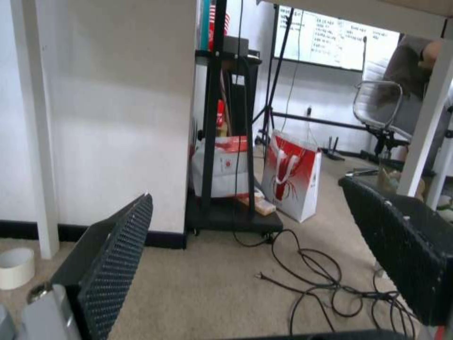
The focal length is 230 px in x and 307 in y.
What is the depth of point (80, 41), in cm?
67.9
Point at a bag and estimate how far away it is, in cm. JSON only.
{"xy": [290, 183], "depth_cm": 121.0}
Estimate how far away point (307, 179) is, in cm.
114.8
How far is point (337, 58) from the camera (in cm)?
251.5
